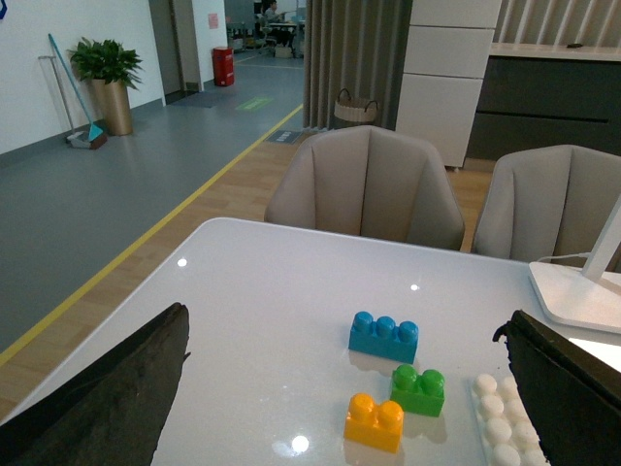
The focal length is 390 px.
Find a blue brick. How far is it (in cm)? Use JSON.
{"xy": [380, 339], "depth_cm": 54.5}
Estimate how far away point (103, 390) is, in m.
0.068
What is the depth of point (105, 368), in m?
0.073
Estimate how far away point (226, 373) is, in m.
0.542
